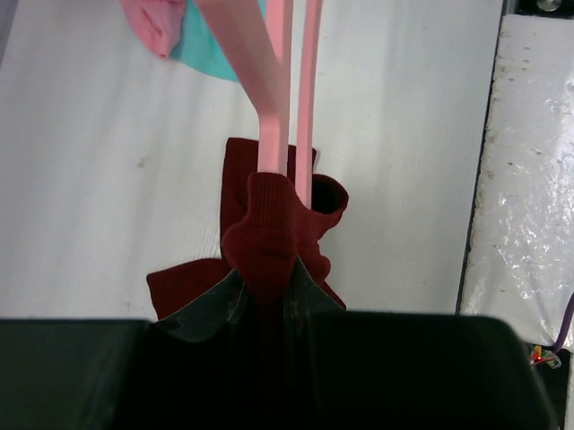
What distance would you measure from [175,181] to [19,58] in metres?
0.32

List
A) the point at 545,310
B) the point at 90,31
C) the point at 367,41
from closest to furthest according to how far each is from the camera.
the point at 545,310, the point at 367,41, the point at 90,31

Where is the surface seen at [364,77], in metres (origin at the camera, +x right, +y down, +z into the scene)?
(0.108, -0.190, 0.463)

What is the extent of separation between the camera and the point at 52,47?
519mm

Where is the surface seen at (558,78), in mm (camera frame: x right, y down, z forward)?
(345, -179, 435)

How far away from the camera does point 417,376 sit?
0.102 feet

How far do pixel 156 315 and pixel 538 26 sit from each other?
0.62m

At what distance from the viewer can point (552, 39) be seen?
44.0 cm

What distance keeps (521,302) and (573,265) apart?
7.5 centimetres

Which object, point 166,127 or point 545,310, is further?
point 166,127

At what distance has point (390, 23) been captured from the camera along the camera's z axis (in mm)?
465

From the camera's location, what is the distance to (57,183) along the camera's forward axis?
1.632ft

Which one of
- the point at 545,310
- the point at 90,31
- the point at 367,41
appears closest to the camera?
the point at 545,310

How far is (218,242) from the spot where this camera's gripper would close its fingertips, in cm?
32.4

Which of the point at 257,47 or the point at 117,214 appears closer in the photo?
the point at 257,47

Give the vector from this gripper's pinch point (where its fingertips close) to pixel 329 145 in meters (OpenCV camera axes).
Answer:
(0.066, -0.115, 0.310)

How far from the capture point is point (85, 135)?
0.50 meters

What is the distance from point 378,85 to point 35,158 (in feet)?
1.63

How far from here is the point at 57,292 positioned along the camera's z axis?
481 millimetres

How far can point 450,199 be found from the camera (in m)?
0.44

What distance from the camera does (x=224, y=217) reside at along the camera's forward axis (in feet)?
1.50

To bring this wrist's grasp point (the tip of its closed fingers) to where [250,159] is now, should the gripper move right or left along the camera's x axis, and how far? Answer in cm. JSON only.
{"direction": "left", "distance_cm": 3.8}

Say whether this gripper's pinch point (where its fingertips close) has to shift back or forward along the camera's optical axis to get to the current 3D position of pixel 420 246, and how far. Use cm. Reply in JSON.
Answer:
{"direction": "forward", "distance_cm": 28.5}

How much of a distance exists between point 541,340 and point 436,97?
0.32m

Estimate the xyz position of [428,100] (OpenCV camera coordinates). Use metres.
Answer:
(0.187, -0.155, 0.451)

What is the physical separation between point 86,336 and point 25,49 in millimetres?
672

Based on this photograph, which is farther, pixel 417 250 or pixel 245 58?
pixel 417 250
